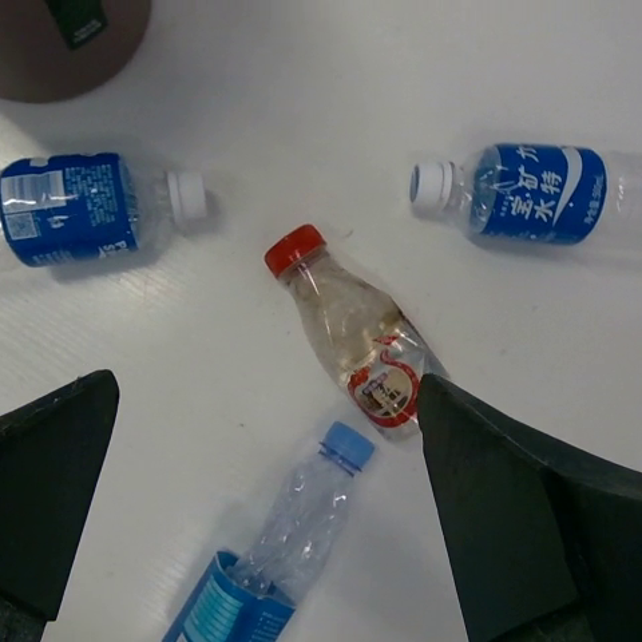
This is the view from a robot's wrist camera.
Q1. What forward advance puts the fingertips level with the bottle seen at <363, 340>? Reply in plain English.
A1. It's 12 cm.

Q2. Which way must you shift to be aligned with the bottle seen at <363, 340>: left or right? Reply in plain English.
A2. Right, that's it.

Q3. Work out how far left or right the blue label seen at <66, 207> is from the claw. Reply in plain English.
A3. For the blue label seen at <66, 207>: 12 cm left.

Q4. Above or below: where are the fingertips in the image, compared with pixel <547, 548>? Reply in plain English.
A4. In the image, the fingertips are above pixel <547, 548>.

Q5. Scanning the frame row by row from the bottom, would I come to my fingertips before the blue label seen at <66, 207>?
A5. Yes.

